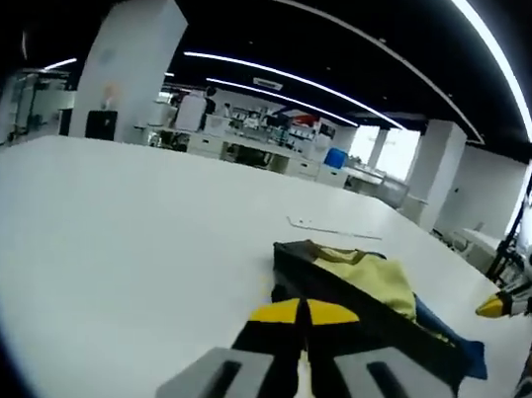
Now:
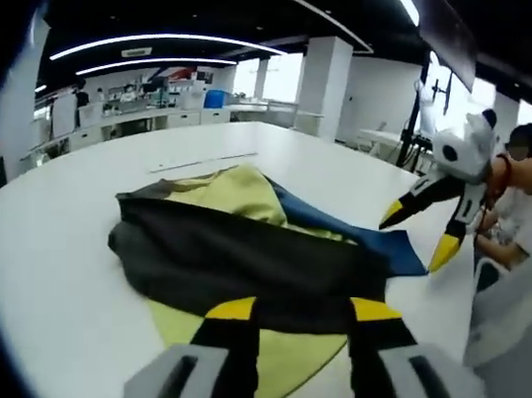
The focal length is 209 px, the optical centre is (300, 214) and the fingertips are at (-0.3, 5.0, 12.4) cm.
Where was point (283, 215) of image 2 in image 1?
[414, 314]
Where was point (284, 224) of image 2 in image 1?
[413, 320]
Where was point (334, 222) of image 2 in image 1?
[445, 328]
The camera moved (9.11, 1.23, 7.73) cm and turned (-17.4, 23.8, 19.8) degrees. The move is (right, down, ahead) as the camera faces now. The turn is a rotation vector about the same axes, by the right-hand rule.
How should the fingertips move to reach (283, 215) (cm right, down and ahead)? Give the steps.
Same point in image 1: (414, 314)
Lens distortion: too large to triangulate
Estimated depth ≈ 23.1 cm
Right of the camera = (x - centre x) · depth / focal length = (283 - 300) · 23.1 / 209 = -1.9 cm
Down from the camera = (y - centre y) · depth / focal length = (215 - 214) · 23.1 / 209 = 0.1 cm
Offset = (right, down, depth) - fingertips = (-1.9, 0.1, 23.1) - (-0.3, 5.0, 12.4) = (-1.6, -4.9, 10.7) cm
Is that point where the fingertips would close? no
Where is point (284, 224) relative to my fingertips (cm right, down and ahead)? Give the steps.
Same point in image 1: (413, 320)
Lens distortion: too large to triangulate
Estimated depth ≈ 23.0 cm
Right of the camera = (x - centre x) · depth / focal length = (284 - 300) · 23.0 / 209 = -1.8 cm
Down from the camera = (y - centre y) · depth / focal length = (224 - 214) · 23.0 / 209 = 1.1 cm
Offset = (right, down, depth) - fingertips = (-1.8, 1.1, 23.0) - (-0.3, 5.0, 12.4) = (-1.5, -3.9, 10.6) cm
Is that point where the fingertips would close? no
